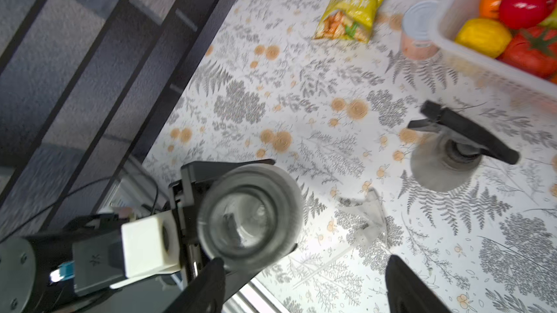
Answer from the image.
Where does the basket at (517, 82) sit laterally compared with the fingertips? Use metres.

0.272 m to the right, more or less.

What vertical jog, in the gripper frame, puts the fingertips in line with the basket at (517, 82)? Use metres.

You'd move 0.028 m up.

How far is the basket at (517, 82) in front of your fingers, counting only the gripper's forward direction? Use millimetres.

224 mm in the pointing direction.

